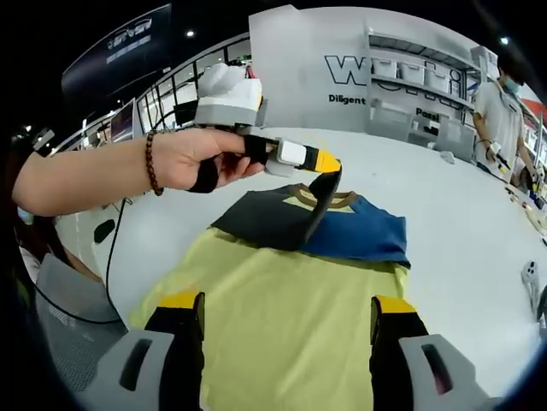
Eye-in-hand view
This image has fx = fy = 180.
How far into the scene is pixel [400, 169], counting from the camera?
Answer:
~49.4 centimetres
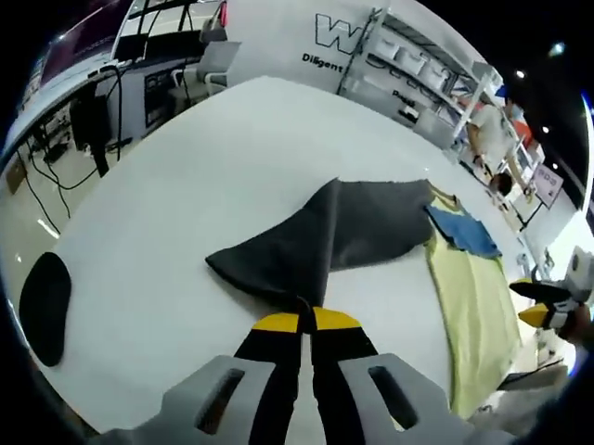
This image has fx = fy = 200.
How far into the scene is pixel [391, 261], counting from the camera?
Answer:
~19.2 centimetres
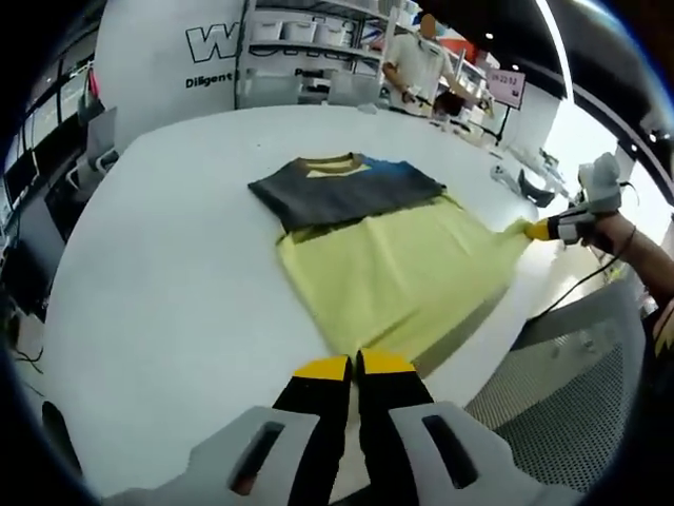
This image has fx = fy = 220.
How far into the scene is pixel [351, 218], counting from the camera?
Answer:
~29.6 centimetres
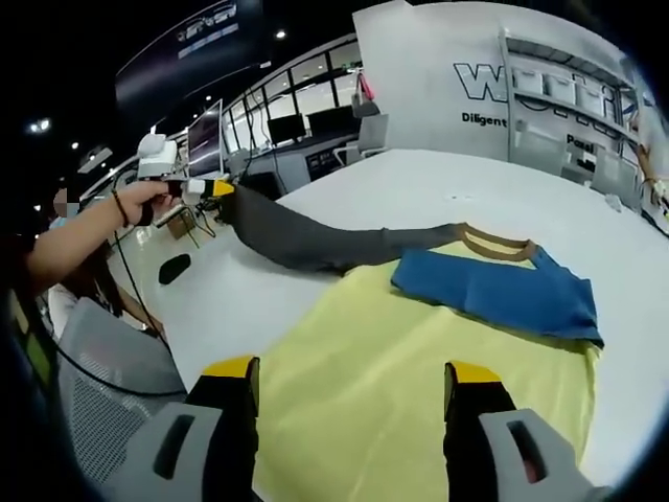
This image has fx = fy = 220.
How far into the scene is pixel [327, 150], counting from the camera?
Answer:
~216.9 centimetres
